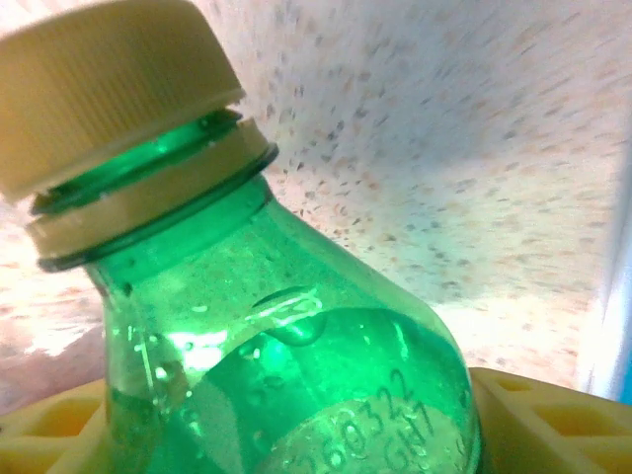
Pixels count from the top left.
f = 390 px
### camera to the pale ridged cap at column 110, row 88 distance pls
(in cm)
5.1 cm

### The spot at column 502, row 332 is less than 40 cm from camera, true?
yes

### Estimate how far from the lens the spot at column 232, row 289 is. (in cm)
6.2 cm

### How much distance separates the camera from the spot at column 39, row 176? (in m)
0.052 m

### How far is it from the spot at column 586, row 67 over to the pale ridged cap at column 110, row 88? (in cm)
14.5 cm

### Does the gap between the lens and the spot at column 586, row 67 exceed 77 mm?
yes

